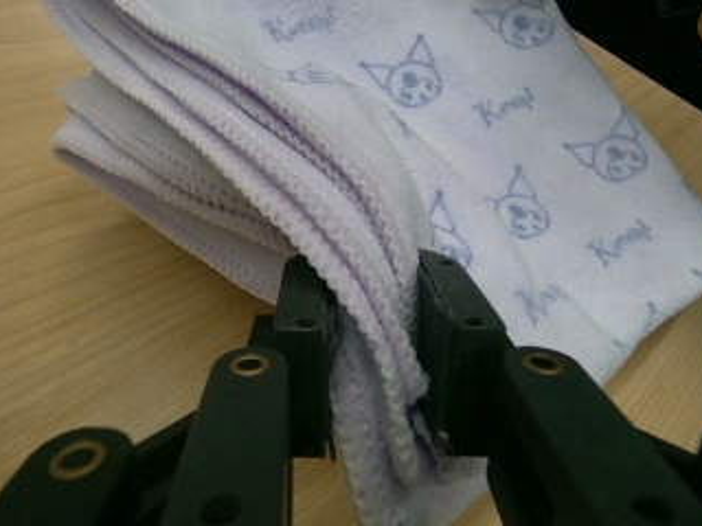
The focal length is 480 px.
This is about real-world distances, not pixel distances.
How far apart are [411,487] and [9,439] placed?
114 mm

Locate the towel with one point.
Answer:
(470, 141)

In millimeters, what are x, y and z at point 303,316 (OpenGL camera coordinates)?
(-8, -9, -79)

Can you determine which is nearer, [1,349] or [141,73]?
[141,73]

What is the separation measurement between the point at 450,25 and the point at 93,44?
0.133 meters

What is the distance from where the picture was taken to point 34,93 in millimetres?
205

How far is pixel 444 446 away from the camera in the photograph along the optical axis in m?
0.086

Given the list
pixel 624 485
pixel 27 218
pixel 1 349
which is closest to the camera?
pixel 624 485

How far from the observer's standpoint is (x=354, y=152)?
104 mm

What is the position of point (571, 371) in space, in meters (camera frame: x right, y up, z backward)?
(0.032, -0.016, -0.071)

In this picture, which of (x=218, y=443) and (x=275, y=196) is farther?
(x=275, y=196)

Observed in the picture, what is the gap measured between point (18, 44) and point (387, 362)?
0.817 feet

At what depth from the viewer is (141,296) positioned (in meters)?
0.162

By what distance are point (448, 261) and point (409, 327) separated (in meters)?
0.016

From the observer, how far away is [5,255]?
158mm

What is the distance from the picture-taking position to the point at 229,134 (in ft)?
0.304

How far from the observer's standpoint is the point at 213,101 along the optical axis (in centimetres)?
9.5

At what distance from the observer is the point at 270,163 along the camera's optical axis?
9.1 cm
